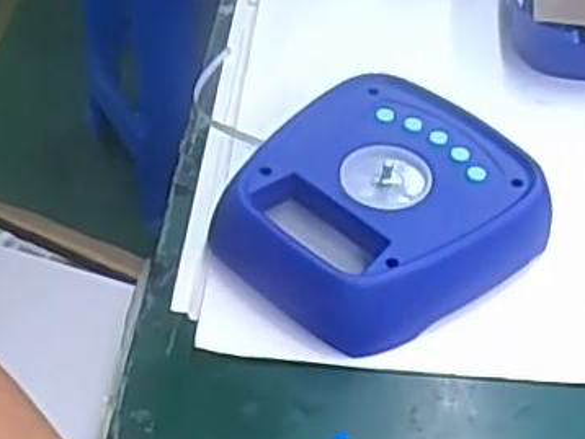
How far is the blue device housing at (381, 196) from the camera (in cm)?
54.8
